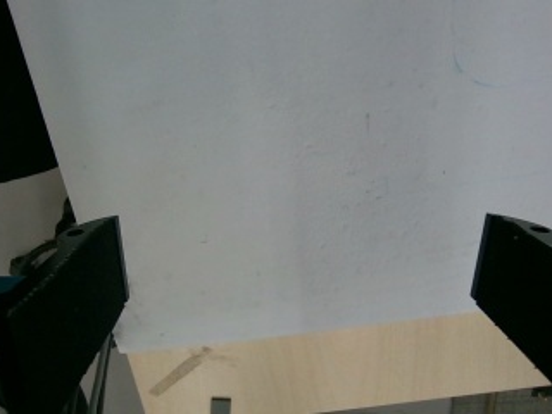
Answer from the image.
is the surface at 235,321 more distant from the lens than the surface at 464,95
=> Yes.
is the surface at 199,121 more distant from the lens than the surface at 90,283
=> Yes.
I'm checking: the surface at 218,238 further than 20 centimetres from the camera?
=> Yes.
Measure how far the surface at 218,238 and the surface at 235,321 are from each other. (Unit: centimeters) Spell it out.
=> Eight centimetres.
Depth reading at the surface at 12,100? (Unit: centimeters) Spell it out.
=> Thirty-two centimetres.
